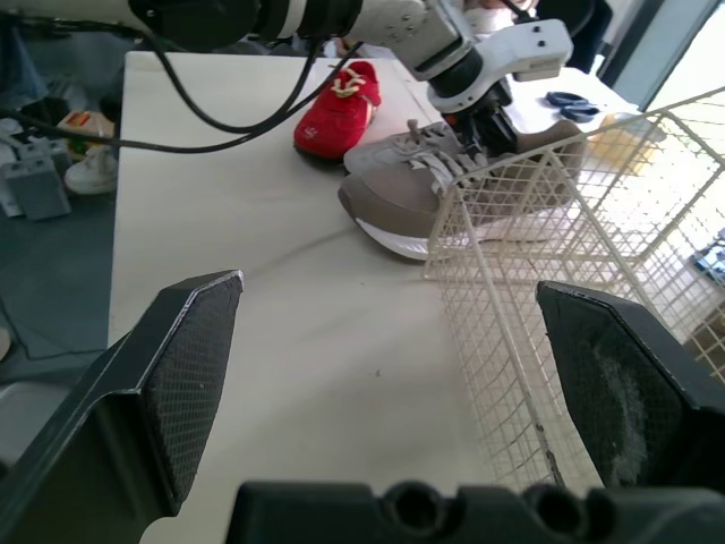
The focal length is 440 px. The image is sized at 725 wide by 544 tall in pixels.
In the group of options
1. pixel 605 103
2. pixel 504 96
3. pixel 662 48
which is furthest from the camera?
pixel 662 48

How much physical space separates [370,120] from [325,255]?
0.741 feet

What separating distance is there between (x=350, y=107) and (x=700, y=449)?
18.02 inches

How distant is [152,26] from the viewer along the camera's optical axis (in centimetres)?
25.0

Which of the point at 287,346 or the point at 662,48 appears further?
the point at 662,48

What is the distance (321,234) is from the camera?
1.321 feet

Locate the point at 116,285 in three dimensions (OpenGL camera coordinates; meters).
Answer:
(-0.190, -0.013, -0.343)

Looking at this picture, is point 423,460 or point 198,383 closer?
point 198,383

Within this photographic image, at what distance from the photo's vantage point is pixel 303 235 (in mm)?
400

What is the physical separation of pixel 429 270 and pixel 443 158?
0.335 ft

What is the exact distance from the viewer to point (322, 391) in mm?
300

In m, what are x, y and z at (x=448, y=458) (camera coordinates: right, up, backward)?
(0.056, -0.120, -0.277)

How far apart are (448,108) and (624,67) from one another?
86.3 centimetres

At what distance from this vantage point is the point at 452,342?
13.28 inches

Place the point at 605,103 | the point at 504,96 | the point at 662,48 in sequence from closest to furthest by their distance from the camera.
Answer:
the point at 504,96
the point at 605,103
the point at 662,48

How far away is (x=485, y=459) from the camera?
0.912 ft

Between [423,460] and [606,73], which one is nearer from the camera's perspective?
[423,460]

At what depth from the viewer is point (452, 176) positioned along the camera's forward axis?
378 mm

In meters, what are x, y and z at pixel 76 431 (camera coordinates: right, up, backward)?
(-0.035, -0.020, -0.053)

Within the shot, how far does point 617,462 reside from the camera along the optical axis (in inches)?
2.81

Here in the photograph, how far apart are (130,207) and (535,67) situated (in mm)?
374

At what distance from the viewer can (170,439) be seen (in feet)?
0.22

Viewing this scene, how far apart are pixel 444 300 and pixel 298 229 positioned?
14.6cm
